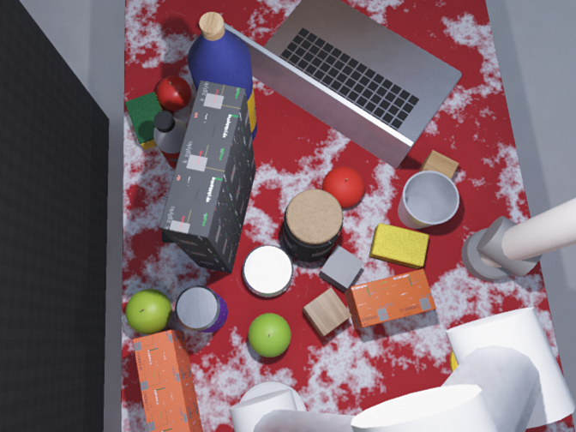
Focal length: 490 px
Prompt: The sponge seen at (144, 117) or the box seen at (389, 298), which one's closer?
Response: the box

Prompt: Compute the depth of the cube seen at (327, 312) in camera coordinates.
Response: 30.2 inches

Prompt: If I'm looking through this camera, how far away is the bottle seen at (169, 136)?
Response: 29.4 inches

Prompt: Out of the spot at (184, 250) and the spot at (402, 97), which one is the farther away?
Response: the spot at (402, 97)

Prompt: Between the spot at (16, 324) and the spot at (185, 374), which is nearer the lens?
Response: the spot at (185, 374)

Prompt: camera to the spot at (368, 95) distance pls
Response: 35.8 inches

Prompt: Checking: how far is the spot at (417, 48) from my camera right now?
Response: 36.9 inches

Prompt: please estimate depth for the spot at (389, 234)
Response: 32.3 inches

